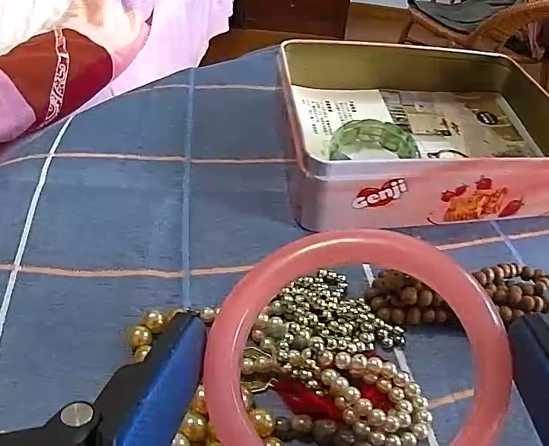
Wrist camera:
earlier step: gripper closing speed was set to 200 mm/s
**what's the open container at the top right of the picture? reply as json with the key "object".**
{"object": "tin box"}

**how far away is point 502,17 from the camera in this shot**
Along the camera's viewing axis, point 502,17 is 97.2 cm out.

**Distance from camera to the point at 62,249 minus distance to point 19,327: what is it?**
Seen from the camera, the point at 62,249 lies further off than point 19,327 by about 3.7 cm.

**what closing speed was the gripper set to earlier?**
200 mm/s

**quick q: point 213,27 under 200 cm from the cam? (yes/no)**
Yes

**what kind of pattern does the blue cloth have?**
crossing stripes, like a plaid

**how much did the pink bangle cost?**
i can't tell its price from the photo.

